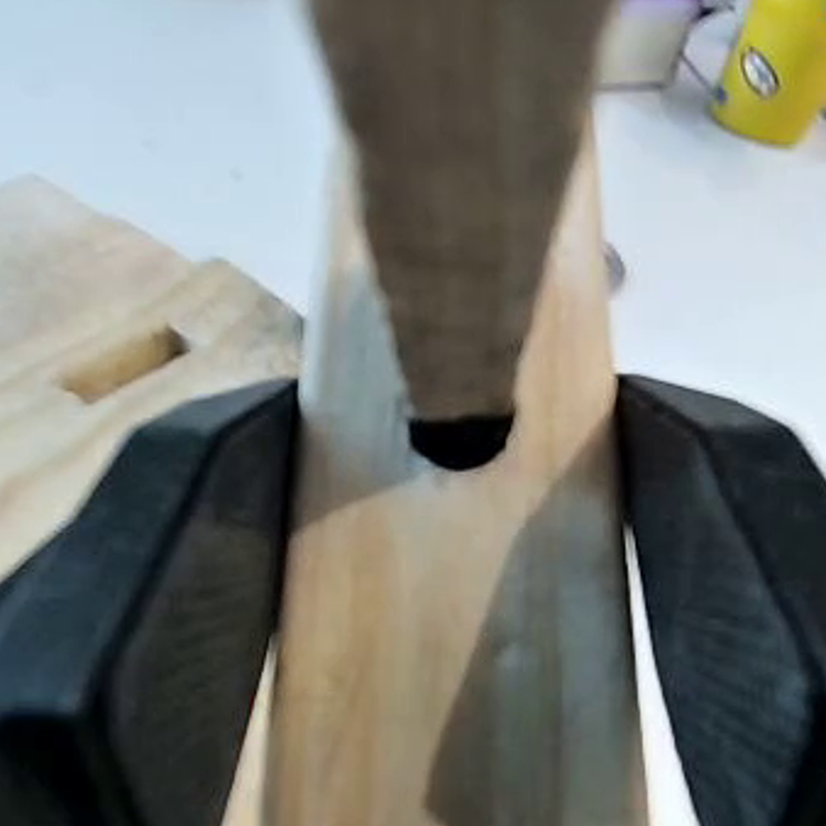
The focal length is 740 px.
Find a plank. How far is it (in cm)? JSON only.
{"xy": [455, 744], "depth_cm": 8.1}
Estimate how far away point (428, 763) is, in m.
0.080
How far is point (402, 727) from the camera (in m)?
0.081
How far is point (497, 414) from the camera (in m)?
0.086
